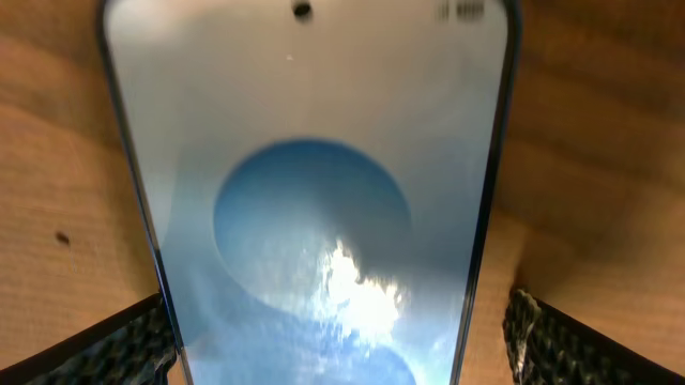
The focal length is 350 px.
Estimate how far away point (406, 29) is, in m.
0.063
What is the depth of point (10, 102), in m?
0.073
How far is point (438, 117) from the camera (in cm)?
6.9
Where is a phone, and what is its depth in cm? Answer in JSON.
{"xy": [313, 108], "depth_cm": 6.8}
